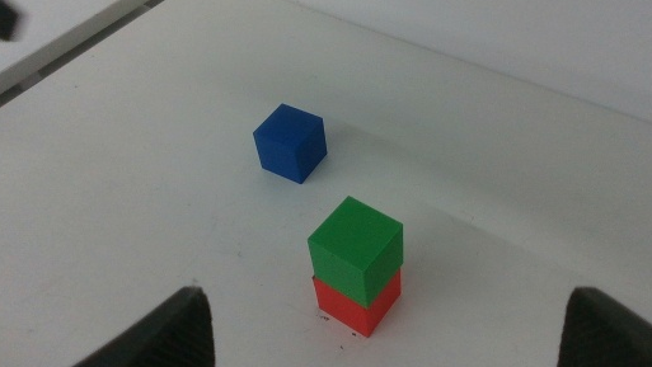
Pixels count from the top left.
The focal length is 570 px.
<question>In this picture, how far from the camera is point <394, 191> (m)?</question>
<answer>0.559 metres.</answer>
<question>Where along the depth axis is point <439, 271>, counting from the camera (m)?</question>
<answer>0.498 metres.</answer>
<question>distance camera the blue cube near <290, 142>
Give it in m.</question>
<answer>0.541 metres.</answer>
<question>Measure how far point <439, 271> and the blue cube near <290, 142> are from each other. Give it in m.</question>
<answer>0.180 metres.</answer>
<question>In terms of depth, which comes first from the camera: point <137, 15> or point <294, 324>?</question>
<answer>Point <294, 324>.</answer>
<question>Does the gap between the lens and point <237, 62> exceed 0.38 metres?</question>
<answer>Yes.</answer>
<question>How far is point <205, 222> from where the picture was taken (m)?</question>
<answer>0.554 metres.</answer>
<question>What's the depth of point <389, 95> in this frame (m)?</question>
<answer>0.648 metres.</answer>
